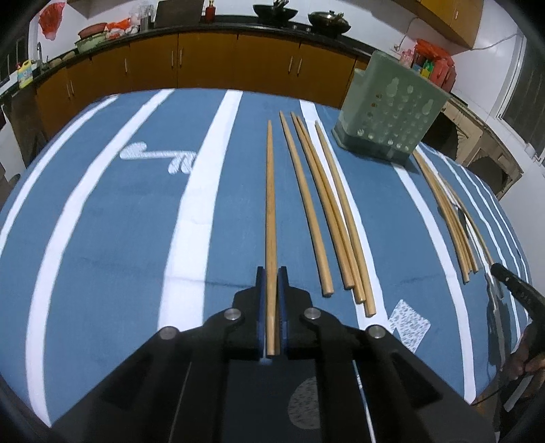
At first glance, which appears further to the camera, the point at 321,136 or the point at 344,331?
the point at 321,136

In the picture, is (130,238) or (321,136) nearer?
(130,238)

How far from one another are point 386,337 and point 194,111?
1.056ft

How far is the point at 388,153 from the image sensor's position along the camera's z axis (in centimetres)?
26.5

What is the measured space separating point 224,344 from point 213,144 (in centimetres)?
20.2

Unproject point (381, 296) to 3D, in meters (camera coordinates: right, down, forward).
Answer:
(0.086, 0.058, 0.141)

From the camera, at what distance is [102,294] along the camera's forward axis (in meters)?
0.101

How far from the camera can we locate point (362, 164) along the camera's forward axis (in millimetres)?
247

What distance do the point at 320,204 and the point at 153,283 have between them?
15.2cm

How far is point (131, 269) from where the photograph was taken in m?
0.118

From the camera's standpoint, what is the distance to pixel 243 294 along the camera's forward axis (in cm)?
9.5

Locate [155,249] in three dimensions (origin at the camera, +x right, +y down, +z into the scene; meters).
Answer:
(-0.083, 0.019, 0.131)

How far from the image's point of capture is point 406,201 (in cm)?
22.2

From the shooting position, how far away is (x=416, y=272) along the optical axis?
161mm

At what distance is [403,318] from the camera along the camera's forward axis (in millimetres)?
131

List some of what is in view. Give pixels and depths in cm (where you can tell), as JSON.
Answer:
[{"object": "cluttered counter", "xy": [237, 27]}, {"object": "long wooden chopstick", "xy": [271, 204], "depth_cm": 17.2}, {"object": "blue striped cloth", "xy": [102, 239], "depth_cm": 12.4}, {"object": "green perforated utensil holder", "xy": [388, 116], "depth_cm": 21.3}]

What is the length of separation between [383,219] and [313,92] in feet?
4.404

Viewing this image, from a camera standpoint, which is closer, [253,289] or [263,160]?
[253,289]
